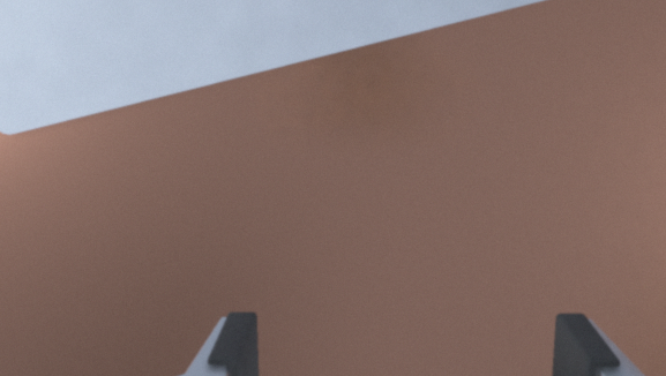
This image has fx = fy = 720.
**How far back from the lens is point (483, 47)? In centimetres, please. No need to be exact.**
39cm.

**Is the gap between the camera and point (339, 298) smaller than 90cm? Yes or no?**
Yes.

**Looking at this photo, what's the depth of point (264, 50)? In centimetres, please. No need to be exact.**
39cm.

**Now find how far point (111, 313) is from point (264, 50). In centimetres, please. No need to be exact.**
18cm.

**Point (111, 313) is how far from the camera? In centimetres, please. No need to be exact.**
43cm.

